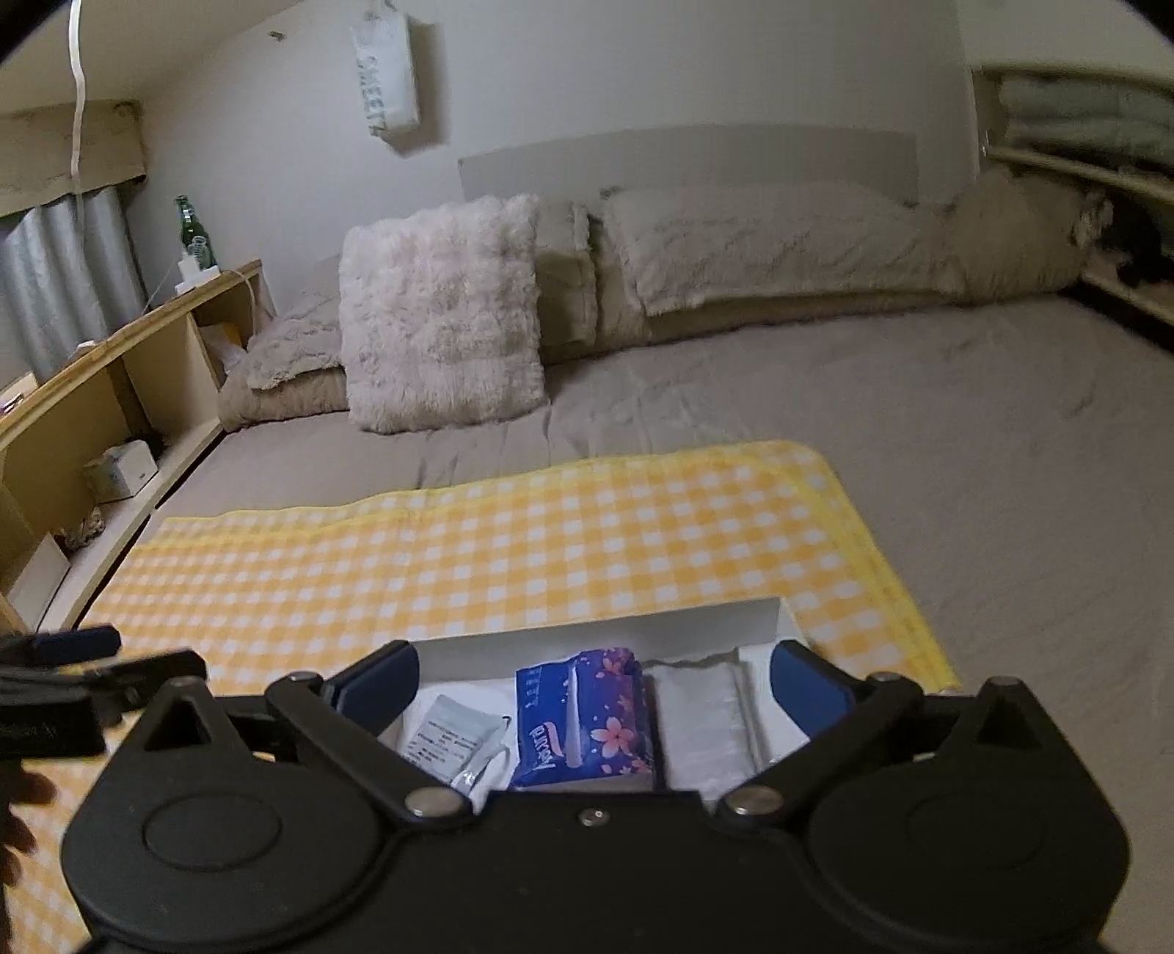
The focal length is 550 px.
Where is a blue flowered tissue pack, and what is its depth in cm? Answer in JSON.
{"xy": [582, 716], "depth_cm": 31.0}
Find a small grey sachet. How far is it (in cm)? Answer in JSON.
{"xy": [447, 730], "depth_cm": 37.5}
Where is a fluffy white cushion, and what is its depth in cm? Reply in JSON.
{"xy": [444, 312], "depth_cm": 77.0}
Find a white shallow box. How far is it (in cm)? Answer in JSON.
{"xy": [608, 624], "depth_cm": 39.9}
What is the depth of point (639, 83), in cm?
95.6
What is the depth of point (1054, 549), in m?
0.406
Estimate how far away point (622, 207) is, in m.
1.013
